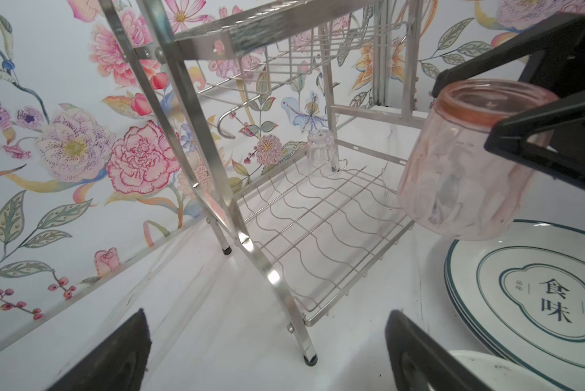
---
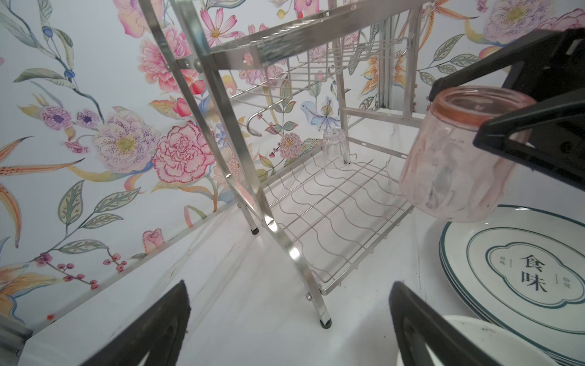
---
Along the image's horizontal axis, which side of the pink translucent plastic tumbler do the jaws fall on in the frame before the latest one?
left
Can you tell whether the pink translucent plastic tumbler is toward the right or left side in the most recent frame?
right
